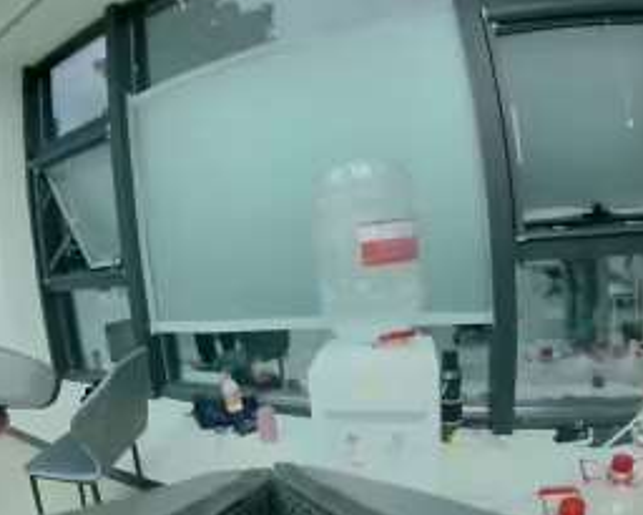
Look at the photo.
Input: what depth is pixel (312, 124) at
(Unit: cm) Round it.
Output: 152 centimetres
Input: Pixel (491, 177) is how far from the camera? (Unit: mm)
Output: 1249 millimetres
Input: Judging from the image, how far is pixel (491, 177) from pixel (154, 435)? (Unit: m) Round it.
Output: 1.70 metres
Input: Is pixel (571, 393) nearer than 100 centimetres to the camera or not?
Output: no
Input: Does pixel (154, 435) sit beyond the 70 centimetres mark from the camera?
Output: yes
